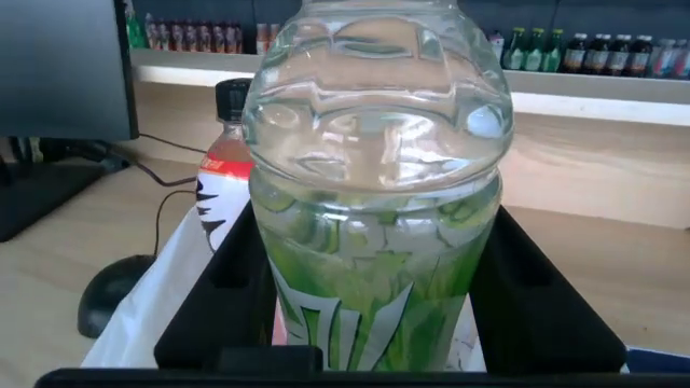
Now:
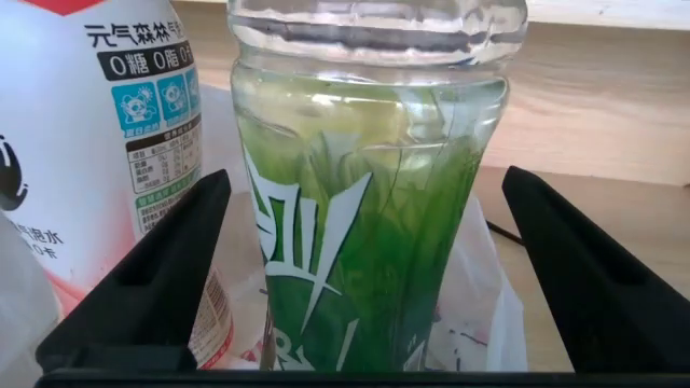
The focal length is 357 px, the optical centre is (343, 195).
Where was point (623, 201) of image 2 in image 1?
[621, 242]
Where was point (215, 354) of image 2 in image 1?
hidden
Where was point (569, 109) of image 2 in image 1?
[575, 162]
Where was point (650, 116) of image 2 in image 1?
[648, 170]
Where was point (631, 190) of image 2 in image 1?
[631, 232]
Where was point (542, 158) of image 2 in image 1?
[554, 201]
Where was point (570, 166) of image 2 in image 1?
[579, 208]
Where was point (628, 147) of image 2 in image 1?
[630, 194]
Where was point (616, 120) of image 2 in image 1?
[617, 171]
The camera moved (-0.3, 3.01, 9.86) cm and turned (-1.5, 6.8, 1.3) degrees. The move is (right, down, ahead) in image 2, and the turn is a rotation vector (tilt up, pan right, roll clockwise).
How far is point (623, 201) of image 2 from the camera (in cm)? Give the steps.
In image 1: (621, 242)
Lens distortion: small
Without the rotation = (621, 242) rotated by (1.5, -6.8, -1.3) degrees = (559, 224)
Disparity in x = 559 - 623 = -64 px
Pixels from centre = 559 - 343 = 216 px
Depth = (focal length × move right - pixels from centre × move ahead) / disparity = (357 × (-0.3) - 216 × 9.86) / (-64) = (-107.1 - 2129.76) / (-64) = -2236.86 / (-64) = 35.0 cm
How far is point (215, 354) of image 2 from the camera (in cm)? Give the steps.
In image 1: hidden, so can't triangulate
Depth ≈ 15.4 cm
